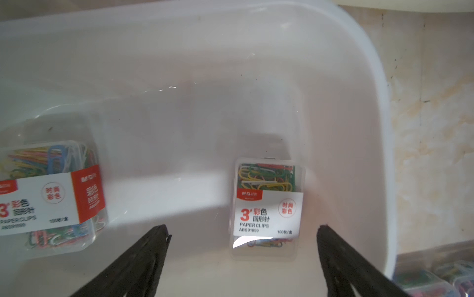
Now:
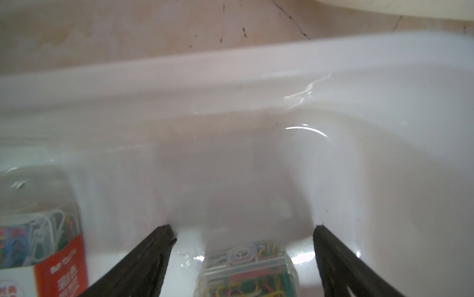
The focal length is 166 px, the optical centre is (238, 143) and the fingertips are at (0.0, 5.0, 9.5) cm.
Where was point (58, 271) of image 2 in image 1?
[86, 182]
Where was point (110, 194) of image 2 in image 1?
[120, 135]
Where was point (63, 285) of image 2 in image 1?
[89, 193]
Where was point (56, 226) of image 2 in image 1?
[82, 152]
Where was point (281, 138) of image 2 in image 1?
[246, 85]
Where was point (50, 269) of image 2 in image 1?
[81, 178]
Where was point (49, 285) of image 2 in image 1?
[81, 190]
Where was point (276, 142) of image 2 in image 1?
[243, 88]
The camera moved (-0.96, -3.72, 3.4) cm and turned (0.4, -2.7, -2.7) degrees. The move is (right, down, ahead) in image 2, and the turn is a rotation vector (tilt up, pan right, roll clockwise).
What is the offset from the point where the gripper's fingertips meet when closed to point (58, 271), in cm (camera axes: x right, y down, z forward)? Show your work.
In image 1: (86, 182)
Lens distortion: small
Without the rotation = (86, 182) rotated by (-0.4, 2.7, 2.7) degrees = (98, 175)
Disparity in y = 175 − 271 = -96 px
Pixels from centre = 175 − 143 = 32 px
Depth = (focal length × move down − pixels from centre × move ahead) / disparity = (166 × (-3.72) − 32 × 3.4) / (-96) = (-617.52 − 108.8) / (-96) = -726.32 / (-96) = 7.6 cm
Right of the camera ≈ -8.2 cm
Down from the camera ≈ 5.5 cm
Offset = (right, down, depth) − fingertips = (-8.2, 5.5, 7.6) − (0.0, 5.0, 9.5) = (-8.2, 0.5, -1.9) cm
Would closing now pinch that exact spot? no
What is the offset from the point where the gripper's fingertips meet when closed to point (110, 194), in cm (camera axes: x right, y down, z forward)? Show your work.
In image 1: (120, 135)
Lens distortion: small
Without the rotation = (120, 135) rotated by (-0.4, 2.7, 2.7) degrees = (132, 131)
Disparity in y = 131 − 194 = -63 px
Pixels from centre = 131 − 143 = -12 px
Depth = (focal length × move down − pixels from centre × move ahead) / disparity = (166 × (-3.72) − (-12) × 3.4) / (-63) = (-617.52 − (-40.8)) / (-63) = -576.72 / (-63) = 9.2 cm
Right of the camera = (x − centre x) × depth / focal length = (110 − 238) × 9.2 / 166 = -7.1 cm
Down from the camera = (y − centre y) × depth / focal length = (194 − 143) × 9.2 / 166 = 2.8 cm
Offset = (right, down, depth) − fingertips = (-7.1, 2.8, 9.2) − (0.0, 5.0, 9.5) = (-7.1, -2.2, -0.3) cm
Would closing now pinch that exact spot? no
